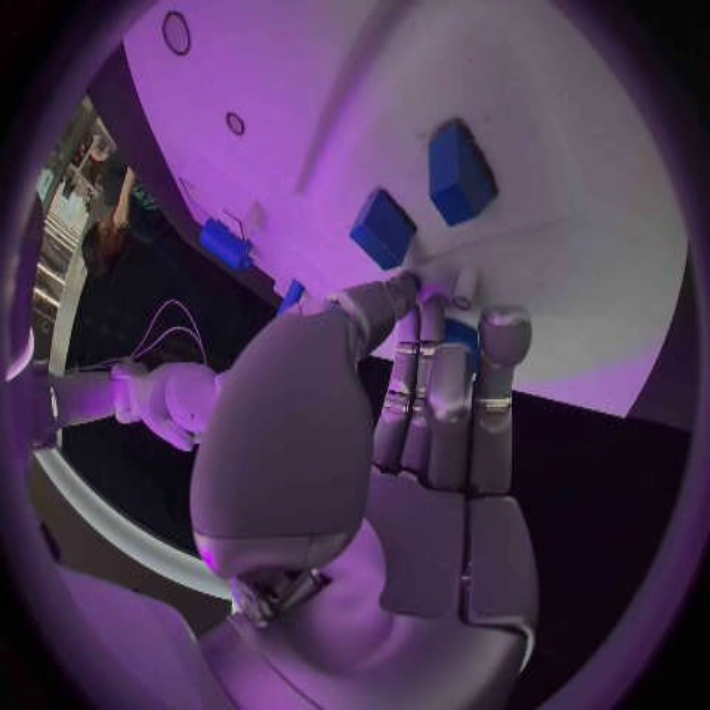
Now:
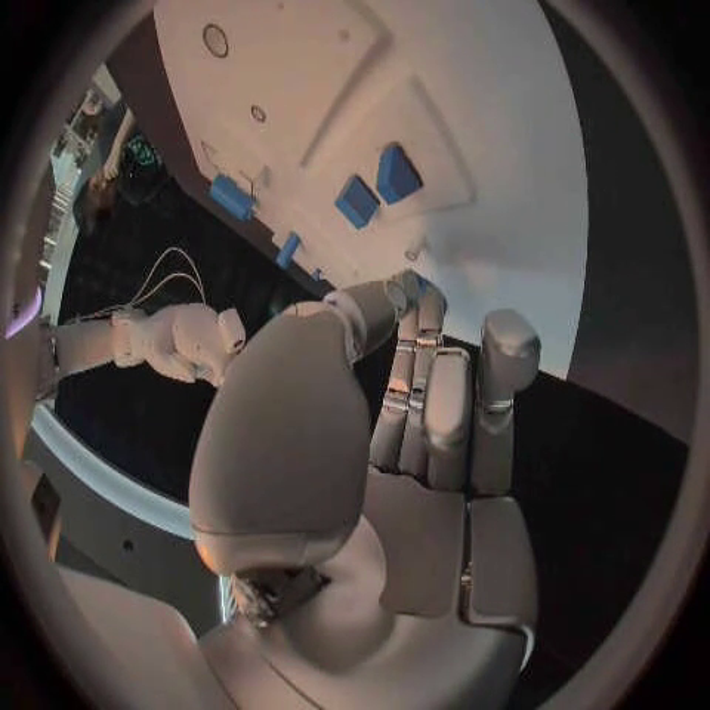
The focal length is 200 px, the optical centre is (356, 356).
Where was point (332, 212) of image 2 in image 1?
[345, 249]
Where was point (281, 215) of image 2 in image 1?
[281, 259]
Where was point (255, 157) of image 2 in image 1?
[242, 189]
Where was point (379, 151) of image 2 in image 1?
[426, 139]
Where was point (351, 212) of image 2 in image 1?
[375, 245]
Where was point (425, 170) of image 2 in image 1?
[500, 165]
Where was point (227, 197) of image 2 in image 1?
[218, 244]
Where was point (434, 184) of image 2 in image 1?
[513, 190]
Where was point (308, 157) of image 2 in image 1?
[306, 174]
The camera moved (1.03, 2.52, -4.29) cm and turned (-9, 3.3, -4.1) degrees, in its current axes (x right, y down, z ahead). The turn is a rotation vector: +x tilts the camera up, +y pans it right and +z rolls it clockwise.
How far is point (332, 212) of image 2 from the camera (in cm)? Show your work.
Match in image 1: (345, 249)
Lens distortion: too large to triangulate
Depth by eye: about 15.9 cm
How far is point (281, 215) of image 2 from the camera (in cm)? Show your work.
Match in image 1: (281, 259)
Lens distortion: too large to triangulate
Depth by eye: about 22.1 cm
